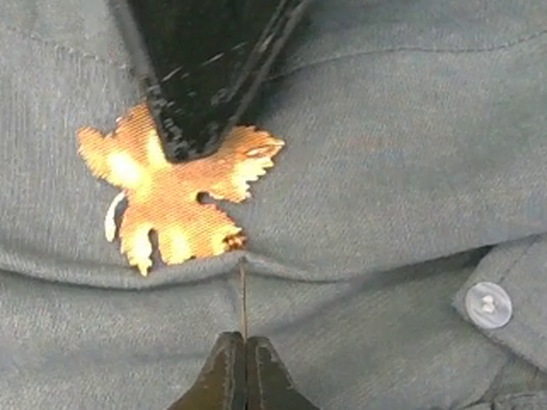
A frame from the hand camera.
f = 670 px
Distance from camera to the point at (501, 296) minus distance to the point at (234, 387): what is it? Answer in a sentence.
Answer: I'd say 2.2 inches.
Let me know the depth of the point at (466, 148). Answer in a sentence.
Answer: The point at (466, 148) sits about 6.7 inches away.
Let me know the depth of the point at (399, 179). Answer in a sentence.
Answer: That's 6.6 inches.
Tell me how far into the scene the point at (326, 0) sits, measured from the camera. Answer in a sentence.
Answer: It's roughly 7.2 inches from the lens.
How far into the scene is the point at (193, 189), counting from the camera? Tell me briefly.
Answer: Approximately 6.5 inches.
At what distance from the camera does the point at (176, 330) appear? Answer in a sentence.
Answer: It's roughly 6.3 inches from the lens.
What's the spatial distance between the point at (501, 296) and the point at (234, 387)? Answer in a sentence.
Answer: It's about 3.3 inches.
